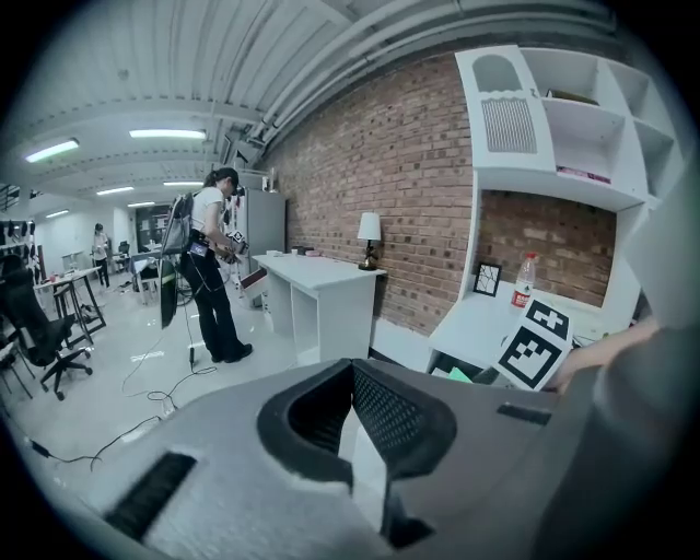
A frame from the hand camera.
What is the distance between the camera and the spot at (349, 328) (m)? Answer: It's roughly 1.038 m from the lens.
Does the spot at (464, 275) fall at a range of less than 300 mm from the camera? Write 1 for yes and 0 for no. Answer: 0
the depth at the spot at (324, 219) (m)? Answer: It's 1.605 m away.
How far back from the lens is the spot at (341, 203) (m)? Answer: I'd say 1.396 m.
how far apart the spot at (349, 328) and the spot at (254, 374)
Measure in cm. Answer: About 83.3 cm.
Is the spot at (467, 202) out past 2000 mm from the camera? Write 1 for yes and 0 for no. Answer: 0
